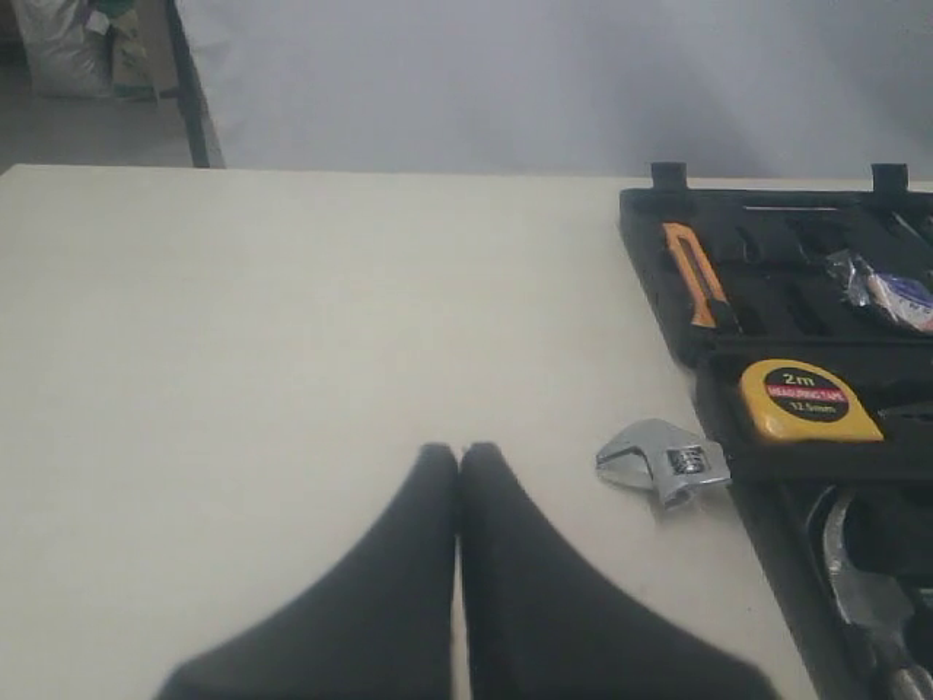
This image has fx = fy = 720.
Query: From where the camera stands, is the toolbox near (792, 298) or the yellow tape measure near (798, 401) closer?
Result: the yellow tape measure
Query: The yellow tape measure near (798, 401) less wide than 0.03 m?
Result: no
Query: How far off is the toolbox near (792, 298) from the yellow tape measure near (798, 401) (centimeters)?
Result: around 11.0 cm
